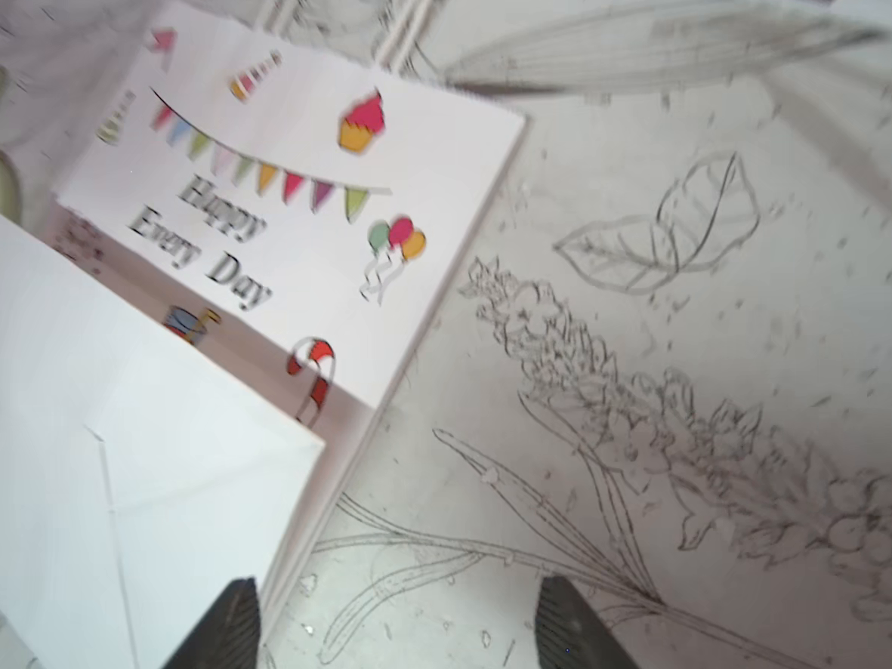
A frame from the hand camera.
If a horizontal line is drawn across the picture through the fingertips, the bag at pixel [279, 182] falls above it.
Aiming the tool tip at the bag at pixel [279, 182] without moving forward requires 5.4 centimetres left and 3.7 centimetres up.
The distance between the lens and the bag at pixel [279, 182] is 23.0 centimetres.
